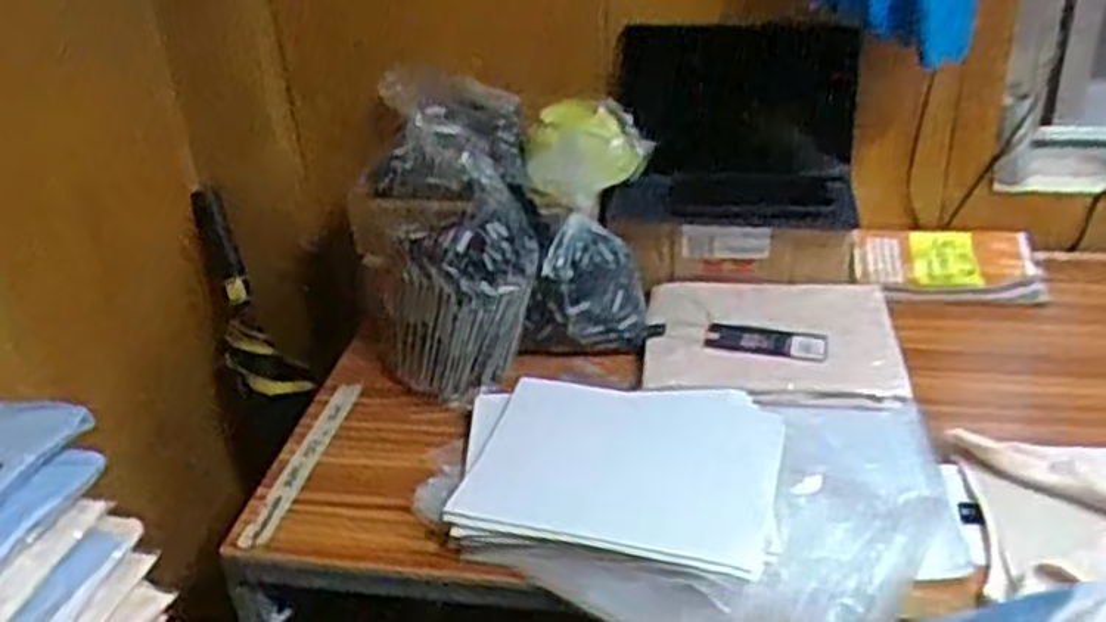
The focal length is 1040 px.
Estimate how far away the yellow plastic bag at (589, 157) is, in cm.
117.7
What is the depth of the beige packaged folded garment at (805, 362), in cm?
112.7
